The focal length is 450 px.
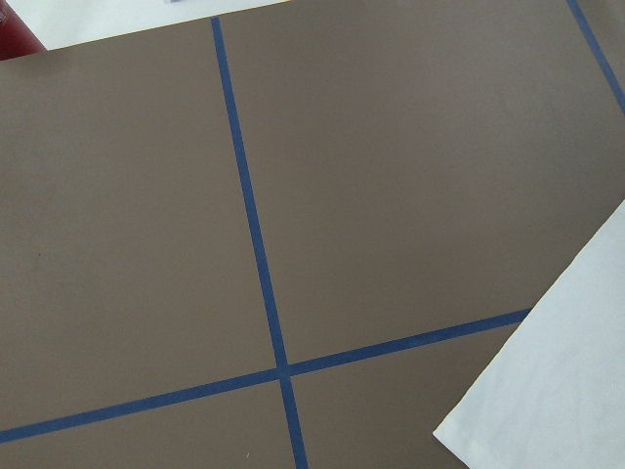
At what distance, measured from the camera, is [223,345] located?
410 millimetres

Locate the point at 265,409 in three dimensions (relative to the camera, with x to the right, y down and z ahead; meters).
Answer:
(-0.041, 0.149, 0.393)

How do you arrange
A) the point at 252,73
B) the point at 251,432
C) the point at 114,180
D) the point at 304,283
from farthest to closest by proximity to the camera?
the point at 252,73
the point at 114,180
the point at 304,283
the point at 251,432

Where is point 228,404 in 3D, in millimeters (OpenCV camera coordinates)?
(-74, 145, 395)

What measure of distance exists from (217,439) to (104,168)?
287mm

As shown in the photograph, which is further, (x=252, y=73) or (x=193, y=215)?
(x=252, y=73)

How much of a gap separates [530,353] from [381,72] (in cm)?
31.6

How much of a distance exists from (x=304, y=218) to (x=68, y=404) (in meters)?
0.268

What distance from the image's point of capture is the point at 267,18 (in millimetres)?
515

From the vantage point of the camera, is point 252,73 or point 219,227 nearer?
point 219,227

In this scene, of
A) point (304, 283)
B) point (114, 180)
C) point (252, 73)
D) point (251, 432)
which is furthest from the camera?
point (252, 73)

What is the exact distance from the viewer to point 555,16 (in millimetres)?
506

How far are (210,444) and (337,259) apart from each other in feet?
0.641

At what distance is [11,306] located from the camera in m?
0.426

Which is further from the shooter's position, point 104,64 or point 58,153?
point 104,64

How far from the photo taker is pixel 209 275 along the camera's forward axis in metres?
0.429

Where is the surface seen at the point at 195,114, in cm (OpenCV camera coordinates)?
(-12.4, -12.9, 48.1)

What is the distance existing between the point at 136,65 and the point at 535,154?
434mm

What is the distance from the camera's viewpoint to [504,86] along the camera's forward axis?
0.481 m

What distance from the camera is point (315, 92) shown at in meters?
0.485

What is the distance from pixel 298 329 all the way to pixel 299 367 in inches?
1.31

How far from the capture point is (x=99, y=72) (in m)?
0.500

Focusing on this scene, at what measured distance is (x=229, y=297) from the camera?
0.423 m
